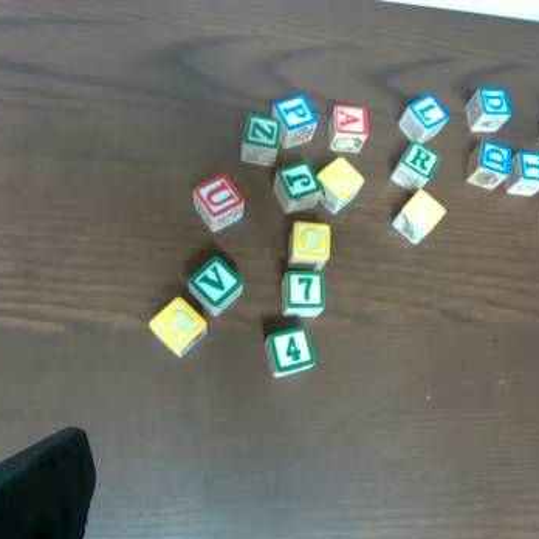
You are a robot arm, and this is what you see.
Viewing this image upside down (turned, not mirrored), which side of the yellow block located at column 341, row 178 is the wooden block located at column 178, row 326 on, right or left?
a) right
b) left
a
If the robot clears objects from right to left in the image, which does it pick first, the wooden block located at column 178, row 326 or the yellow block located at column 341, row 178?
a) the wooden block
b) the yellow block
b
